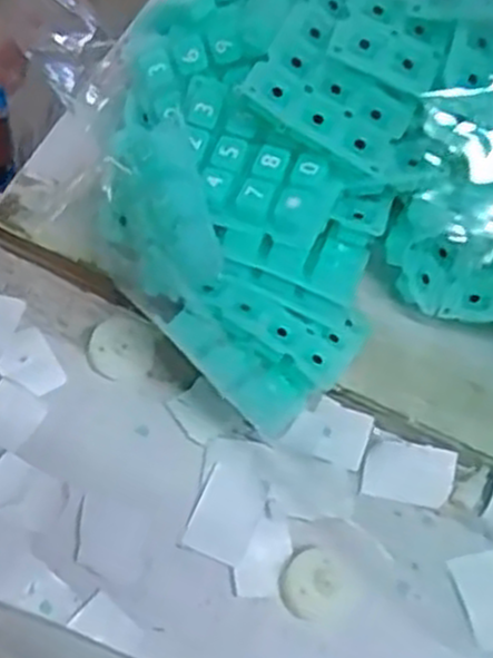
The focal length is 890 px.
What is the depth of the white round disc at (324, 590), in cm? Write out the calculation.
Endpoints: (279, 586), (358, 586)
Real size ≈ 2.5 cm
Size in the image = 358 - 279 = 79 px
Distance = focal length * real size / size in the image = 890 * 2.5 / 79 = 28.2 cm
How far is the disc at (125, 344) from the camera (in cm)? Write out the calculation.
Endpoints: (86, 349), (155, 348)
Real size ≈ 2.5 cm
Size in the image = sqrt((155 - 86)^2 + (349 - 348)^2) = 69 px
Distance = focal length * real size / size in the image = 890 * 2.5 / 69 = 32.2 cm
